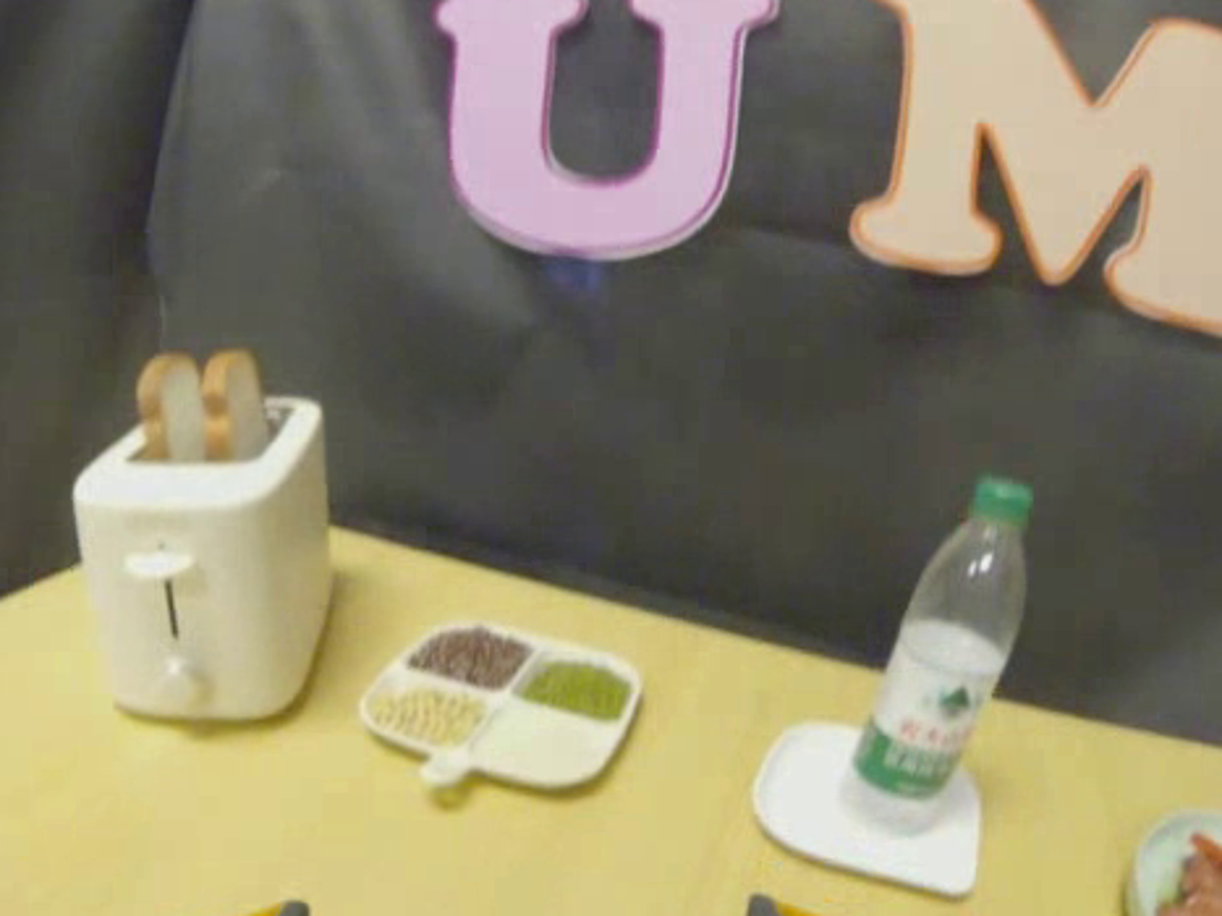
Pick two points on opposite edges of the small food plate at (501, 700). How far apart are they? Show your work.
True span: about 16.6 cm
Edge pixels: (374, 682), (617, 743)
Span in the image = sqrt((617 - 374)^2 + (743 - 682)^2) = 251 px
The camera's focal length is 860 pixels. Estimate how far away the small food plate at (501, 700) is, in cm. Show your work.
Distance from the camera = focal length * true span / span in the image = 860 * 16.6 / 251 = 56.9 cm
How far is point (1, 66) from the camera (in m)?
0.58
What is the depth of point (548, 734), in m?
0.52
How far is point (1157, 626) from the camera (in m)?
0.58
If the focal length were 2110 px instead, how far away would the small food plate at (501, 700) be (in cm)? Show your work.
Distance from the camera = focal length * true span / span in the image = 2110 * 16.6 / 251 = 139.5 cm
